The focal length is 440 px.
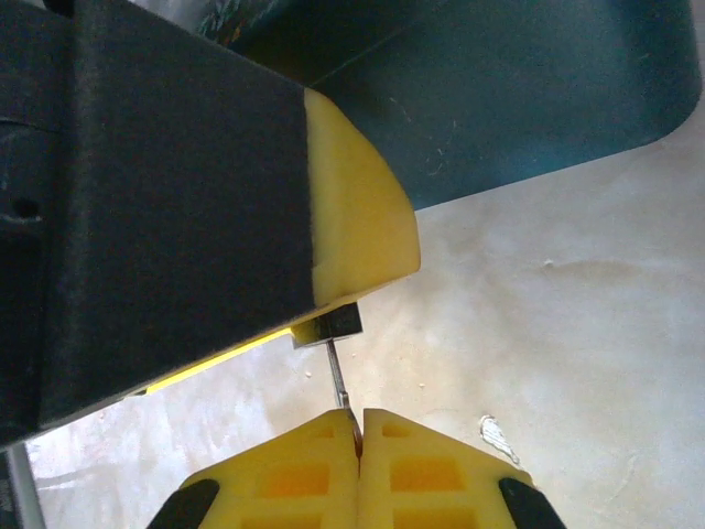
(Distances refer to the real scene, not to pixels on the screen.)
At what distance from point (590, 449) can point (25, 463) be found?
42.4cm

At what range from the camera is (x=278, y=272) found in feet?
0.218

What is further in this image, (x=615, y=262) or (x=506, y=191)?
(x=506, y=191)

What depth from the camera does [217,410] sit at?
0.632 ft

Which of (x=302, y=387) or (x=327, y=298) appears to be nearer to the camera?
(x=327, y=298)

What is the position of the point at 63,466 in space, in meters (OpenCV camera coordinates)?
(-0.202, 0.138, 0.299)

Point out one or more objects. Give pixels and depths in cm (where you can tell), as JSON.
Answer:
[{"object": "padlock", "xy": [329, 324], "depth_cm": 8.3}, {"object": "blue tin", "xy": [518, 99]}, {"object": "bench", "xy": [573, 332], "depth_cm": 10.3}, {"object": "key", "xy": [336, 375]}]

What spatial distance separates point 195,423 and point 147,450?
0.158ft

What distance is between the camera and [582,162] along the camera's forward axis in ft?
0.366

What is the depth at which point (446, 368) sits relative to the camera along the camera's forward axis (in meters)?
0.123

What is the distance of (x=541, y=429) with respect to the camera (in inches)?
4.03

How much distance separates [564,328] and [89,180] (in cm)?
10.2

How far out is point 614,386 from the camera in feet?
0.311

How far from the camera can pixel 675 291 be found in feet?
0.302

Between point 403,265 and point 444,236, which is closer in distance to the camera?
point 403,265

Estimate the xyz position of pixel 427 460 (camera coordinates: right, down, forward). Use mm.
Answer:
(12, 31, 71)

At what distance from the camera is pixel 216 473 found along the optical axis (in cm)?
6.6
